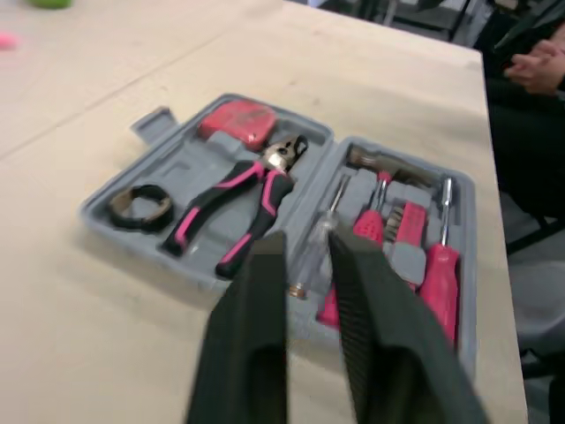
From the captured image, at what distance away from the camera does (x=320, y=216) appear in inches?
9.73

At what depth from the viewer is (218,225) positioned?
235 mm

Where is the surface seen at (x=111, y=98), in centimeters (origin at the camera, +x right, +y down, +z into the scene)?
(-17.7, -11.7, 36.0)

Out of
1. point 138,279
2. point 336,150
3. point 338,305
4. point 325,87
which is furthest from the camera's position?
point 325,87

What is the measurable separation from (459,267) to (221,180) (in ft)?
0.585

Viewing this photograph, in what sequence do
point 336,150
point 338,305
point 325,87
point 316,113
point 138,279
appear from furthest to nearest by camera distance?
point 325,87
point 316,113
point 336,150
point 138,279
point 338,305

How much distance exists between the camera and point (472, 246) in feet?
0.797

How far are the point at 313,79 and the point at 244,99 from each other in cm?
15.3

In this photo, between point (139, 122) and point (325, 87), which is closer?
point (139, 122)

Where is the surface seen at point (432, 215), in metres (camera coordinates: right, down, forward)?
(0.119, 0.004, 0.268)

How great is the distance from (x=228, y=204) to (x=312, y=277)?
0.082m

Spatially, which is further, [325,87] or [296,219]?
[325,87]

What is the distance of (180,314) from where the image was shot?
0.198m

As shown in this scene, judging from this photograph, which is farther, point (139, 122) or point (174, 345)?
point (139, 122)

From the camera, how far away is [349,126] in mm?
376

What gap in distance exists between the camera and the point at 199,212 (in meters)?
0.227

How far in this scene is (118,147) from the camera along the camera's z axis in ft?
0.990

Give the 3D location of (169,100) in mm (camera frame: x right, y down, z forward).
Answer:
(-120, -119, 371)

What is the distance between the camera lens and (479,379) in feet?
0.625

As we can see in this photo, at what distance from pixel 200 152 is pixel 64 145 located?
4.81 inches

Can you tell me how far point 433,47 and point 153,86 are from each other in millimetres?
523

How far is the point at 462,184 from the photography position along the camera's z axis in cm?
29.6

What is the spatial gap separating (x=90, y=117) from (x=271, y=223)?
8.83 inches
